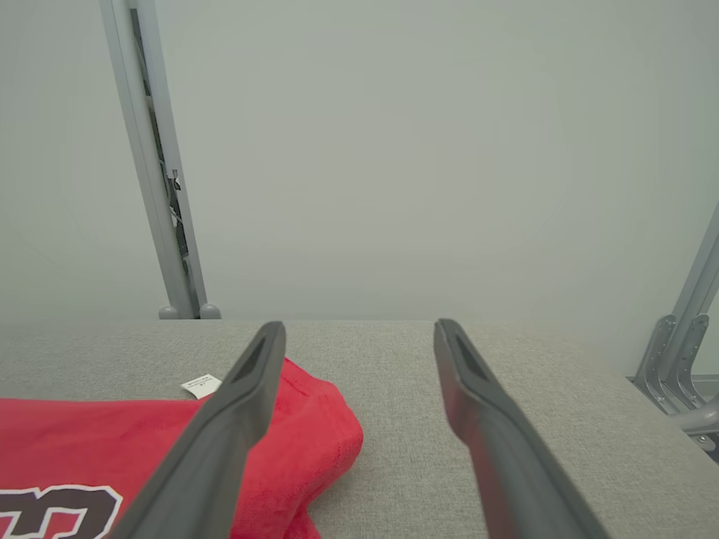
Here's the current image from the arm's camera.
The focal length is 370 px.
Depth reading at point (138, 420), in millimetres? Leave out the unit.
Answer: 229
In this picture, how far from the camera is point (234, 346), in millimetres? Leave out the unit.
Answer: 380
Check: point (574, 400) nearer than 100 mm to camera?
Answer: no
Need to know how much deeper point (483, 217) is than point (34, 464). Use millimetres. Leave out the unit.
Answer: 489
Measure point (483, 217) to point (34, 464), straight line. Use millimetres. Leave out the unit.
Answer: 672
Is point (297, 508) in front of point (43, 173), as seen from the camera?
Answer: yes
